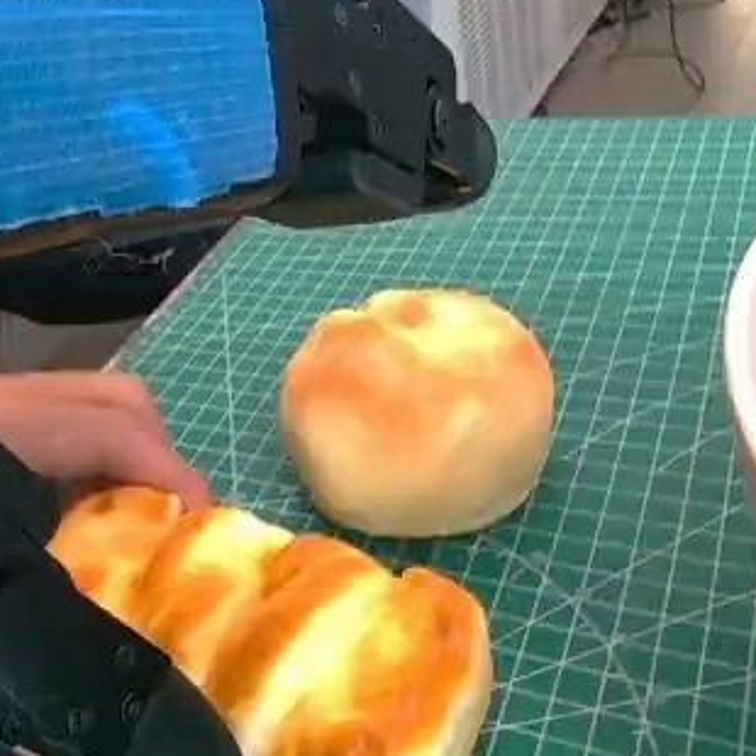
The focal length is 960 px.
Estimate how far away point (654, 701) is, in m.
0.209
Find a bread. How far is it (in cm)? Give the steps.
Pixel: (418, 391)
Edges: (281, 413), (552, 413)
Size in pixels = 552 - 281 = 271 px
Physical size ≈ 7.0 cm
Depth = focal length * physical size / size in pixels = 960 * 7.0 / 271 = 24.8 cm
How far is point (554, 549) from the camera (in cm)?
24.9
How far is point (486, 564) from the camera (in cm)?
24.9
